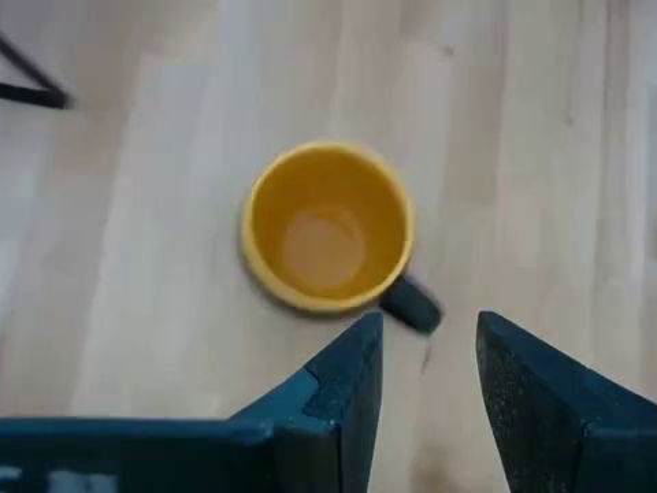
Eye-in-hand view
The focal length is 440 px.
Question: Tell me which way, left or right, the TCP should go for the yellow-lined mug.
Answer: left

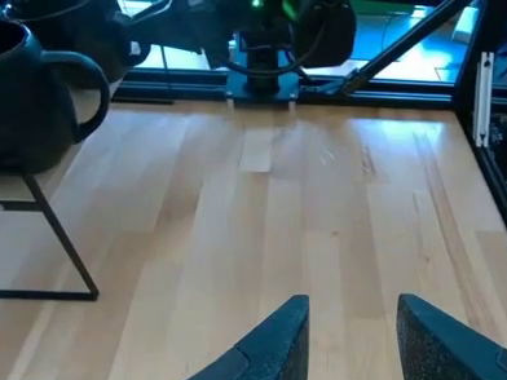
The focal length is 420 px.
Question: Tell me which way, left or right, the TCP should go for the handle @ (74, 58).
Answer: left

